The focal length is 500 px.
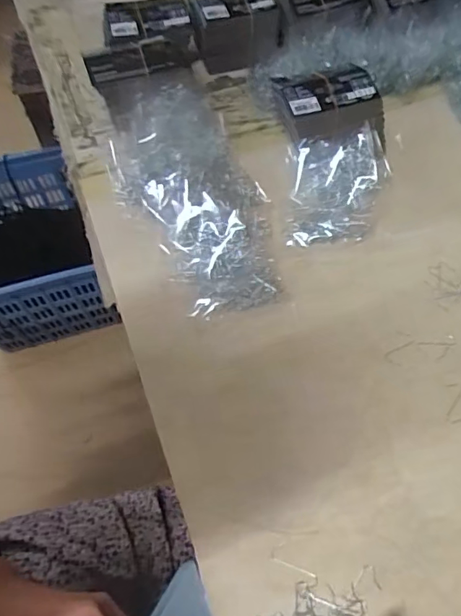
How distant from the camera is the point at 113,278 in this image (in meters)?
0.481

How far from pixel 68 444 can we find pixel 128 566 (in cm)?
68.2

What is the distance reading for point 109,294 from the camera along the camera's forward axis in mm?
482

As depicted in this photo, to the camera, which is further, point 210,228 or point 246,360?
point 210,228

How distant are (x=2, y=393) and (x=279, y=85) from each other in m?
0.993

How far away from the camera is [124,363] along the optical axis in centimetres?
120.8

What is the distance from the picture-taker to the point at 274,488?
36.2 centimetres

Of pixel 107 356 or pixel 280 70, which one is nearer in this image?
pixel 280 70

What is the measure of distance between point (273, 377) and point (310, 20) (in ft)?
1.513

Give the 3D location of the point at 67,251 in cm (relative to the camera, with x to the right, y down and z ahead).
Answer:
(-43.2, -15.2, 136.1)

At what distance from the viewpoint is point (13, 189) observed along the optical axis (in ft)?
4.183

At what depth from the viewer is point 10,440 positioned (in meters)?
1.148

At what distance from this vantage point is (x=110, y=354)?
4.015 feet

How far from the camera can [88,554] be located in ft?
1.671

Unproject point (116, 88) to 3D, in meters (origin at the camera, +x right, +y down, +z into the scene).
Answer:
(-0.121, -0.235, 0.537)

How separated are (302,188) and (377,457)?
279mm

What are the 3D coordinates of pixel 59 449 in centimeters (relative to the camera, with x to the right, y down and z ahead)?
(-37.5, 31.2, 113.4)

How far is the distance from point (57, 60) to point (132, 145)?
0.261 metres

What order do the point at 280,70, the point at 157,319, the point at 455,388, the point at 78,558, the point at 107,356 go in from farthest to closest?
the point at 107,356
the point at 280,70
the point at 78,558
the point at 157,319
the point at 455,388

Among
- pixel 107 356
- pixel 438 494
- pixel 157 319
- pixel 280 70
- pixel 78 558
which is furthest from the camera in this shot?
pixel 107 356

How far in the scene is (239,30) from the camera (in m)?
0.608

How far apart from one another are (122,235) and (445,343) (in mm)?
322
